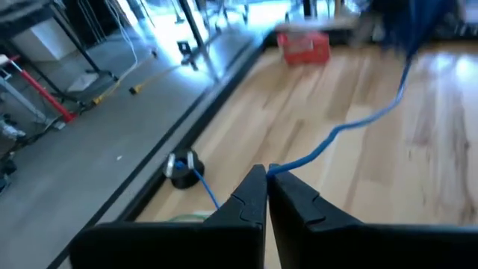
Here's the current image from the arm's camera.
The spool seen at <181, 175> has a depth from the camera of 16.2 inches.
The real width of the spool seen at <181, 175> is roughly 2.4 inches.
